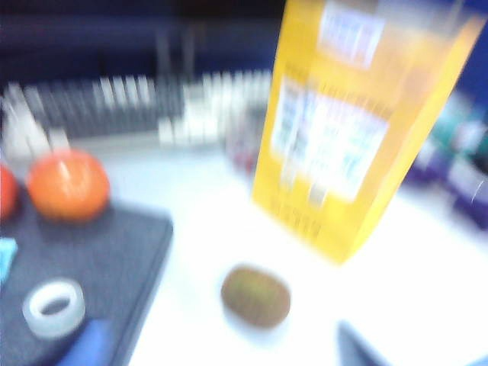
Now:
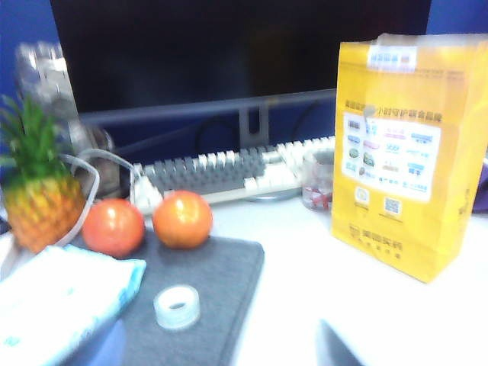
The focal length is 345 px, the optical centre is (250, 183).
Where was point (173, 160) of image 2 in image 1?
[65, 83]
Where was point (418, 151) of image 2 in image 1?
[359, 141]
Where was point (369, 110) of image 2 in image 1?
[312, 82]
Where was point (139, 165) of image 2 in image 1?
[17, 85]
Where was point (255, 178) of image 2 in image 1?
[172, 118]
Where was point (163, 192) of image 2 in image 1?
[49, 130]
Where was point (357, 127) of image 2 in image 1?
[296, 97]
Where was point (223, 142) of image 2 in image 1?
[134, 63]
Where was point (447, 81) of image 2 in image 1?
[411, 71]
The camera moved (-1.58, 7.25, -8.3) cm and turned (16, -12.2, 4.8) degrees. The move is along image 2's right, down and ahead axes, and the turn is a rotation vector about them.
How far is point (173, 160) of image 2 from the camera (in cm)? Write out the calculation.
Same point in image 1: (65, 83)
Lens distortion: small
Corrected for the turn = (65, 83) rotated by (-16, 12.2, -4.8) degrees = (153, 197)
Parallax in y = 197 − 160 = 37 px
Pixels from centre = 197 − 183 = 14 px
Depth = (focal length × move down − pixels from centre × move ahead) ÷ parallax = (345 × 7.25 − 14 × (-8.3)) ÷ 37 = (2501.25 − (-116.2)) ÷ 37 = 2617.45 ÷ 37 = 70.7 cm
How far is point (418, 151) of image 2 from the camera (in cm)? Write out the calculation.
Same point in image 1: (359, 141)
Lens distortion: small
Corrected for the turn = (359, 141) rotated by (-16, 12.2, -4.8) degrees = (447, 226)
Parallax in y = 226 − 151 = 75 px
Pixels from centre = 226 − 183 = 43 px
Depth = (focal length × move down − pixels from centre × move ahead) ÷ parallax = (345 × 7.25 − 43 × (-8.3)) ÷ 75 = (2501.25 − (-356.9)) ÷ 75 = 2858.15 ÷ 75 = 38.1 cm
